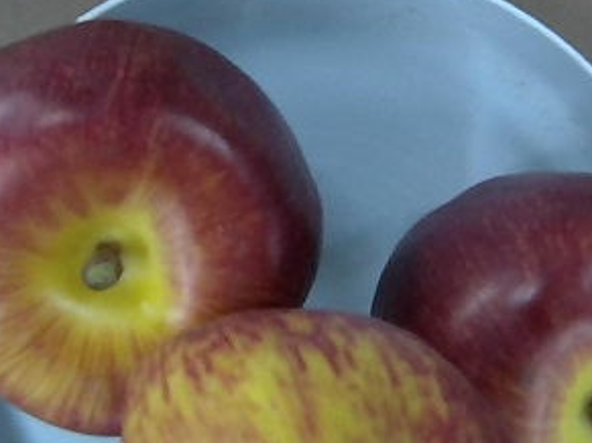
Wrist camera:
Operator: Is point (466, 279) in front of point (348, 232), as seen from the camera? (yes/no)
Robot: Yes
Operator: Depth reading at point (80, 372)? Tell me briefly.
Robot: The camera sees point (80, 372) at a depth of 6.5 inches.
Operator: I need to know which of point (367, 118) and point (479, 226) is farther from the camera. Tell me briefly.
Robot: Of point (367, 118) and point (479, 226), the more distant from the viewpoint is point (367, 118).
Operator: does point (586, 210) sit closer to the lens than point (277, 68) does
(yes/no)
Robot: Yes
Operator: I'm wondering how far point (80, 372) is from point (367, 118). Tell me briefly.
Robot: Point (367, 118) and point (80, 372) sit about 3.7 inches from each other.
